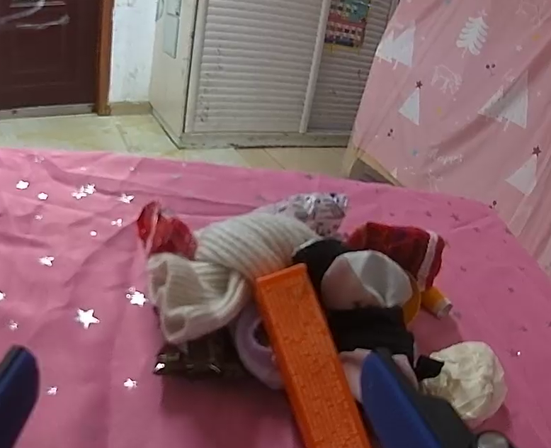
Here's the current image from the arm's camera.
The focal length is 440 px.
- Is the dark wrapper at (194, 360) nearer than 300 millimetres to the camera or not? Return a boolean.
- true
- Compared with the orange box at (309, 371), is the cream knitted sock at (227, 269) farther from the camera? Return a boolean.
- true
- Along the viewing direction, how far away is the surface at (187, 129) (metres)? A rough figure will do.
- 2.27 metres
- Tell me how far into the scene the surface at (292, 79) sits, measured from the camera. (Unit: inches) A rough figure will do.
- 95 inches
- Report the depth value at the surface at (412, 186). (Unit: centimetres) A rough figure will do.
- 182 centimetres
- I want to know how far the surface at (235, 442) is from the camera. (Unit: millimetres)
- 181 millimetres
